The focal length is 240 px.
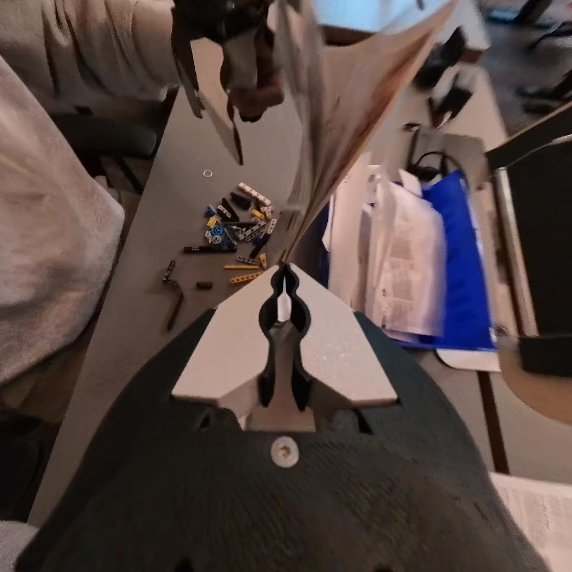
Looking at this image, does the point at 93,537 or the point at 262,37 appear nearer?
the point at 93,537

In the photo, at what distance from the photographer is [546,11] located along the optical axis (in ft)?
7.14

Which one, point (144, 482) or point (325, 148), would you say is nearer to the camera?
point (144, 482)

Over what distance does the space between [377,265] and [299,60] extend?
0.22 metres

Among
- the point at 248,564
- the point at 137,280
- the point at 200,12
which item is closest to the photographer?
the point at 248,564

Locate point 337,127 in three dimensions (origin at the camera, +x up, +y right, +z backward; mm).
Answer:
(73, 24, -110)

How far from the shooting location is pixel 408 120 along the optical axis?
558 mm

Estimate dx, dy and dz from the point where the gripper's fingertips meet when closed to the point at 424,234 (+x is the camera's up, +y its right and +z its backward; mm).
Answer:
(61, 204, -201)

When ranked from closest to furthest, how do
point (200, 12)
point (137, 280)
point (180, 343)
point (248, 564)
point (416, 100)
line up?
point (248, 564)
point (180, 343)
point (200, 12)
point (137, 280)
point (416, 100)

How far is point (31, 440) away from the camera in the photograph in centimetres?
30.4

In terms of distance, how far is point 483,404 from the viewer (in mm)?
356

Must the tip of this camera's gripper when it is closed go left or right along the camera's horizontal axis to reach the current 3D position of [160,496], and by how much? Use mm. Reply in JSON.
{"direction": "left", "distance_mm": 23}

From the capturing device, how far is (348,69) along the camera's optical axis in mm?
104

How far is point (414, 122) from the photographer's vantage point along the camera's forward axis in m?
0.53

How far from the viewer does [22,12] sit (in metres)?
0.25

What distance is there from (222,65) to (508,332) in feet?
1.19

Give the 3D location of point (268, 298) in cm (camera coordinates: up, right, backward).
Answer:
(-0.5, -0.7, -10.1)

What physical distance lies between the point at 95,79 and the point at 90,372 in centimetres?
39.9

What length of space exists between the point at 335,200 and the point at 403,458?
282 mm

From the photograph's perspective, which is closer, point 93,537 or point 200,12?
point 93,537

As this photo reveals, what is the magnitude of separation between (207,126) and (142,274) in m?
0.34

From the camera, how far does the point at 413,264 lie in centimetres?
33.3

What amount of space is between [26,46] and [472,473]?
493 millimetres

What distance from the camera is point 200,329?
0.281 feet

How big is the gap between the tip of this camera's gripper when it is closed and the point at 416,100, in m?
0.69

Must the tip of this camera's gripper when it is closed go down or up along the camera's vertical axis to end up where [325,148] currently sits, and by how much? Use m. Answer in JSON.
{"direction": "up", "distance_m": 0.051}

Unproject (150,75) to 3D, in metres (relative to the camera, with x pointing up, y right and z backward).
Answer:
(0.275, -0.177, -0.313)
